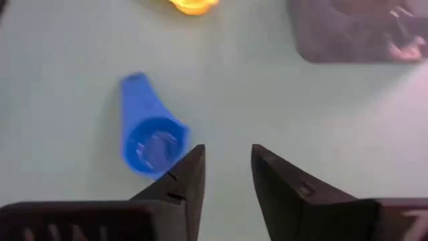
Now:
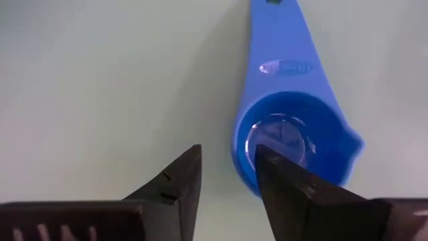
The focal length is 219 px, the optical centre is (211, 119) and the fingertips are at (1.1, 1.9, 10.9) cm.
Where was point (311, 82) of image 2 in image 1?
[157, 110]
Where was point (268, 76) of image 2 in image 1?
[135, 114]
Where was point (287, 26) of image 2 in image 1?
[142, 88]
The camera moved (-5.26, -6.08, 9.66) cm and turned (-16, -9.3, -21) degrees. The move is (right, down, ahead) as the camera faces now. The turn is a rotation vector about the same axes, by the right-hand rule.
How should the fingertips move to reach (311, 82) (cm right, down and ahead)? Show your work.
Same point in image 1: (157, 110)
Lens distortion: small
With the camera's turn undone = (157, 110) rotated by (16, 9.3, 21) degrees = (209, 35)
Parallax in x = 209 - 311 = -102 px
Pixels from centre = 209 - 211 = -2 px
Depth = (focal length * move right - pixels from centre * move ahead) / parallax = (219 * (-5.26) - (-2) * 9.66) / (-102) = (-1151.94 - (-19.32)) / (-102) = -1132.62 / (-102) = 11.1 cm
Right of the camera = (x - centre x) * depth / focal length = (311 - 211) * 11.1 / 219 = 5.1 cm
Down from the camera = (y - centre y) * depth / focal length = (82 - 119) * 11.1 / 219 = -1.9 cm
Offset = (right, down, depth) - fingertips = (5.1, -1.9, 11.1) - (1.1, 1.9, 10.9) = (4.0, -3.8, 0.2) cm
Is that point where the fingertips would close? no
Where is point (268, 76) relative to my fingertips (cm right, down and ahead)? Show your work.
Same point in image 1: (135, 114)
Lens distortion: small
With the camera's turn undone = (135, 114) rotated by (16, 9.3, 21) degrees = (187, 32)
Parallax in x = 187 - 268 = -81 px
Pixels from centre = 187 - 211 = -24 px
Depth = (focal length * move right - pixels from centre * move ahead) / parallax = (219 * (-5.26) - (-24) * 9.66) / (-81) = (-1151.94 - (-231.84)) / (-81) = -920.1 / (-81) = 11.4 cm
Right of the camera = (x - centre x) * depth / focal length = (268 - 211) * 11.4 / 219 = 3.0 cm
Down from the camera = (y - centre y) * depth / focal length = (76 - 119) * 11.4 / 219 = -2.2 cm
Offset = (right, down, depth) - fingertips = (3.0, -2.2, 11.4) - (1.1, 1.9, 10.9) = (1.9, -4.1, 0.5) cm
Is that point where the fingertips would close? no
